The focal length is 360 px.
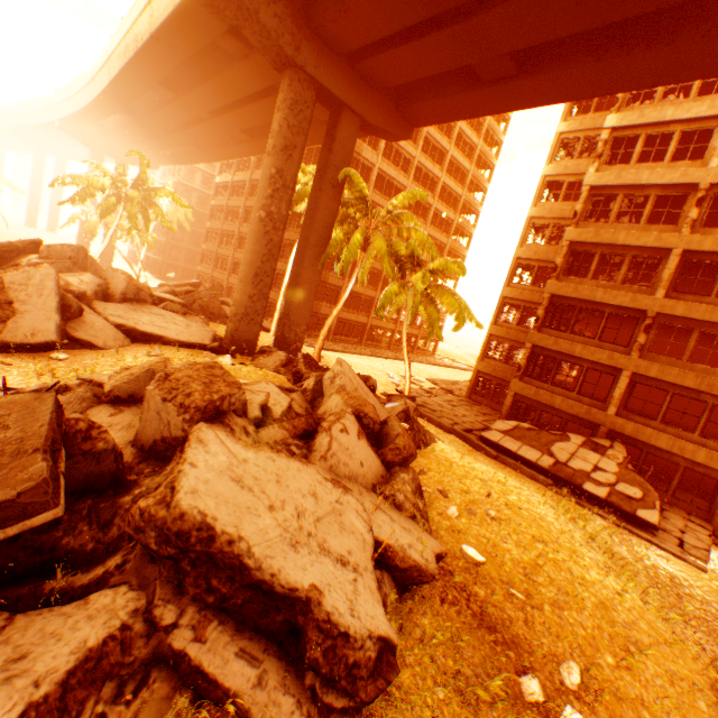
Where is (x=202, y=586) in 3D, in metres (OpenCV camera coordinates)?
(-1.59, 2.31, 3.66)

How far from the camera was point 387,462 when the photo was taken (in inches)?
351

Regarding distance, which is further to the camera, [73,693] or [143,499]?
[143,499]

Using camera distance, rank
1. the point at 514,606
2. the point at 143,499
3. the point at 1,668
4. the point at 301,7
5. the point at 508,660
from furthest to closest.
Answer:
the point at 301,7
the point at 514,606
the point at 508,660
the point at 143,499
the point at 1,668

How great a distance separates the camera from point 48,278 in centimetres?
1263

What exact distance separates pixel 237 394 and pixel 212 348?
1086cm

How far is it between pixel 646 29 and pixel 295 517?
60.0 ft

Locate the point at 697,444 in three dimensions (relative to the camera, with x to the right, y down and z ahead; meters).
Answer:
(14.98, 3.80, 15.90)

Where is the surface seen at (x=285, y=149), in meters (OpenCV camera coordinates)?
(-3.43, -9.75, 16.73)

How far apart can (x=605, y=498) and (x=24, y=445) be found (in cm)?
1776

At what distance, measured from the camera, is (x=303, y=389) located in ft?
39.1

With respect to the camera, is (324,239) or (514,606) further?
(324,239)

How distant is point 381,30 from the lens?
47.5ft

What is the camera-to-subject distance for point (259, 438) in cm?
690

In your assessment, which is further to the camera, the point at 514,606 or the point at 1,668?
the point at 514,606

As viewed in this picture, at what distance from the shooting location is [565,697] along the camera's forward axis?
18.3ft

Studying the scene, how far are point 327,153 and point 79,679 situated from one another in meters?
20.5

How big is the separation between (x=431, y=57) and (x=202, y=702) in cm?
2034

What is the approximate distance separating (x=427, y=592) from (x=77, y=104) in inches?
2067

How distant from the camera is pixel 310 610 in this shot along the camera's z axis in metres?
3.62

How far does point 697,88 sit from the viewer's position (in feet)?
55.6

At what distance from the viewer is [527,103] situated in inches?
641

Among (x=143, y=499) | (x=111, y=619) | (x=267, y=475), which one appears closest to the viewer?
(x=111, y=619)
